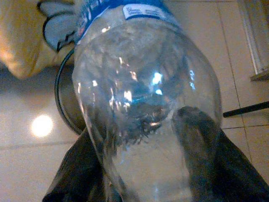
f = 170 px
(1) Along the optical axis, what's the offset from the surface at 10,193 to the surface at 217,17?
A) 0.300 m
B) 0.162 m
C) 0.555 m
Solution: A) 0.300 m
(2) Along the optical axis, what's the offset from the surface at 92,165 to the surface at 256,80?
A) 0.713 m
B) 1.169 m
Solution: A) 0.713 m
(3) Along the optical axis, what's the offset from the surface at 255,172 to the surface at 25,147?
A) 0.538 m
B) 0.309 m
Solution: A) 0.538 m
(4) Distance between the surface at 92,165 and the surface at 217,17 please
A) 3.991 m
B) 1.011 m
C) 2.009 m
Solution: B) 1.011 m
(5) Depth reading at the surface at 9,63?
A) 0.354 m
B) 0.190 m
Solution: A) 0.354 m
